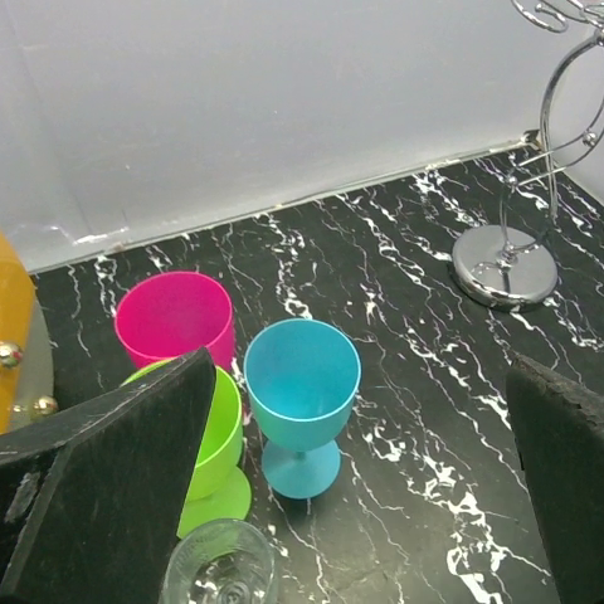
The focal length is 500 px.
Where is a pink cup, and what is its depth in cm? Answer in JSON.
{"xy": [175, 313], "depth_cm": 40.4}
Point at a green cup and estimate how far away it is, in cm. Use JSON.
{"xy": [214, 481], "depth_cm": 33.3}
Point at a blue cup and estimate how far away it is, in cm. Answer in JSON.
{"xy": [301, 361], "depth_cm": 39.5}
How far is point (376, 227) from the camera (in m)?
0.699
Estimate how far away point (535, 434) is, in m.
0.124
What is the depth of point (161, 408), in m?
0.113
